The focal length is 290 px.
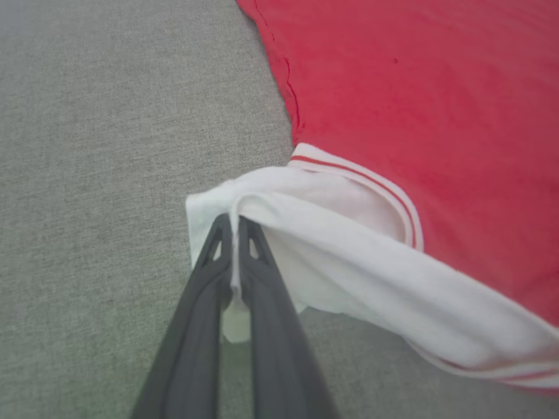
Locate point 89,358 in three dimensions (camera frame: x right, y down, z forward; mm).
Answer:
(-78, 62, 110)

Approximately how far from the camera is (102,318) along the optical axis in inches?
4.54

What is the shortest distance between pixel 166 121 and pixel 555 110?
0.242 meters

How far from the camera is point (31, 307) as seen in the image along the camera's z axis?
0.113 m

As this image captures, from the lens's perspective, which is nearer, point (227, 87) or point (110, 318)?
point (110, 318)

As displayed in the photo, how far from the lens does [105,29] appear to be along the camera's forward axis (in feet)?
0.664

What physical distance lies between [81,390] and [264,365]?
97 millimetres

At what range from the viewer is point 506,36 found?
21.9cm

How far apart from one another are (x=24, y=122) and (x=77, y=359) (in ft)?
0.470

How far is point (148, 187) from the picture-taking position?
14.0cm

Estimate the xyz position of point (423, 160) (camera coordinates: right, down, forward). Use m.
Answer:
(0.078, -0.027, 0.161)

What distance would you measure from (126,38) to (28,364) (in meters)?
0.213

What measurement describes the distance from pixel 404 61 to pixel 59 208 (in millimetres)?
230

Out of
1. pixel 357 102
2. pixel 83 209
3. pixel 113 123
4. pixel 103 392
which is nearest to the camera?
pixel 103 392

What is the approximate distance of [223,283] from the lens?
7.5cm

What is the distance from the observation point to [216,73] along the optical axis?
0.590ft

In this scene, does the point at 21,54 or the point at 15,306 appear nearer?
the point at 15,306

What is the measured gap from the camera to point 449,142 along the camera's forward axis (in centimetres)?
16.9

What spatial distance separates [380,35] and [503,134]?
0.107 m

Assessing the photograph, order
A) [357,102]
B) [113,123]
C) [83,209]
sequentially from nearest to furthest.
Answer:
[83,209] → [113,123] → [357,102]

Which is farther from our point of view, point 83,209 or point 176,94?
point 176,94

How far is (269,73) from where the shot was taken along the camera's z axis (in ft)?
0.599

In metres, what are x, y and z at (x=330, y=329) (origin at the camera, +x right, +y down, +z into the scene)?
(0.022, 0.051, 0.125)
